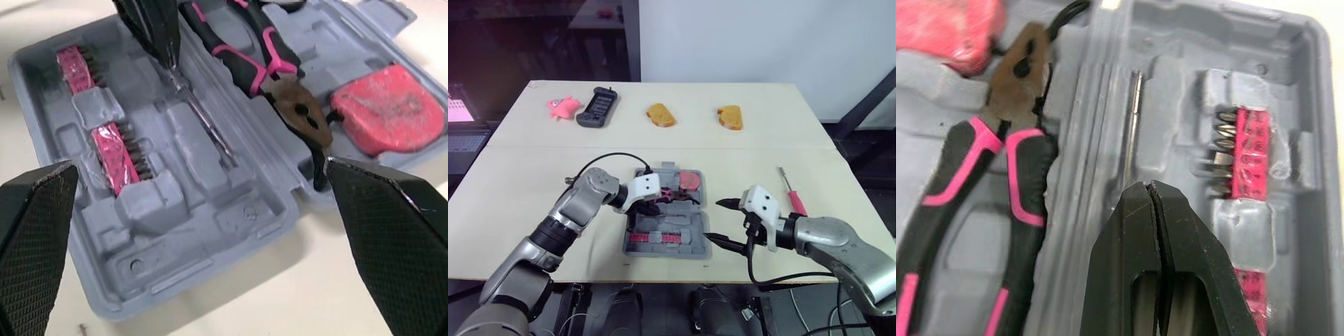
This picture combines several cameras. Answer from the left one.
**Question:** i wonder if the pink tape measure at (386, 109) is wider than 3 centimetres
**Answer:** yes

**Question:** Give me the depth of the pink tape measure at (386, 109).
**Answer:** 0.22 metres

